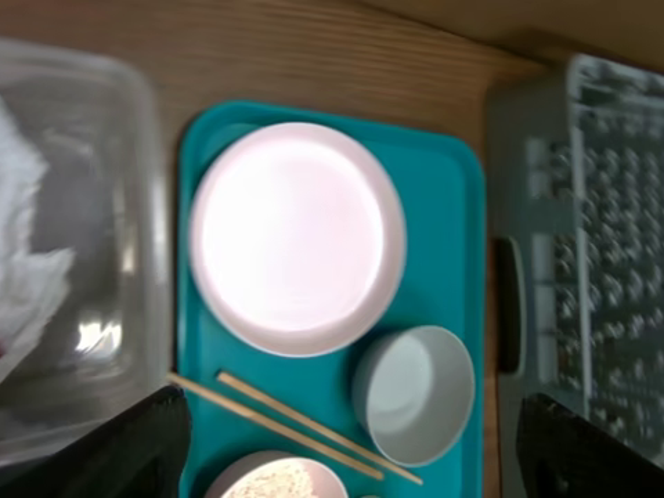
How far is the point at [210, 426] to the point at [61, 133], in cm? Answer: about 23 centimeters
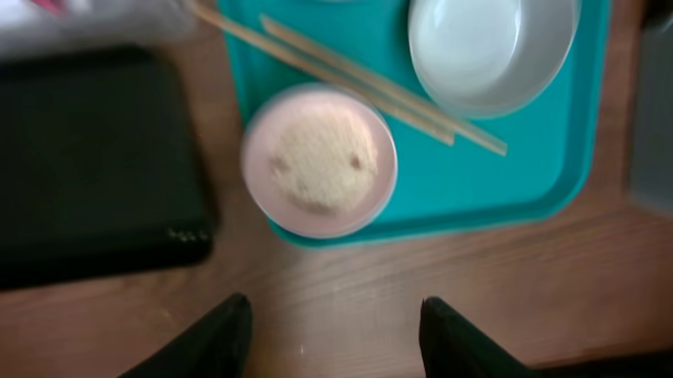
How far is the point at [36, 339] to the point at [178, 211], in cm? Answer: about 23 centimeters
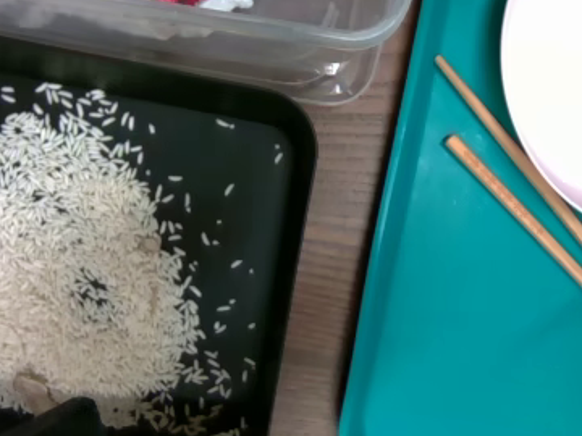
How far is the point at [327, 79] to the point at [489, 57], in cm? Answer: about 9 centimeters
